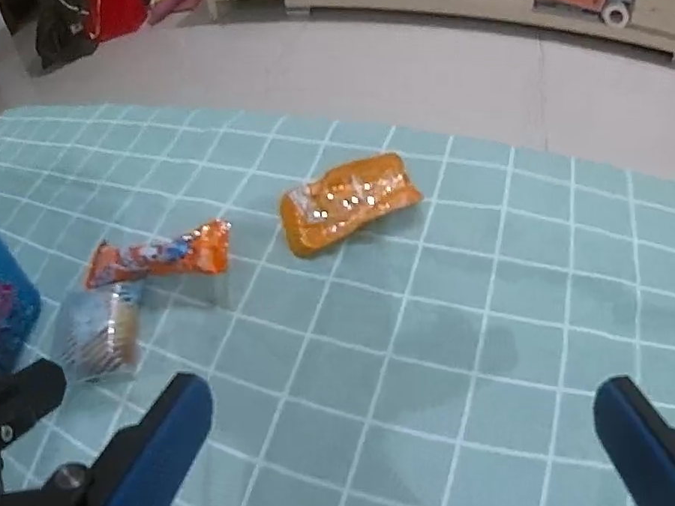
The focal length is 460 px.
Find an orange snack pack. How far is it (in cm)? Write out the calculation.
Location: (318, 212)
Edge pixels: (283, 230), (406, 170)
Size in the image = √((406 − 283)² + (230 − 170)²) = 137 px
Actual size ≈ 9.3 cm
Depth = focal length × actual size ÷ size in the image = 460 × 9.3 ÷ 137 = 31.2 cm
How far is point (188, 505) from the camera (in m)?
0.19
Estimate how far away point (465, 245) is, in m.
0.28
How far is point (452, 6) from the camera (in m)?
1.29
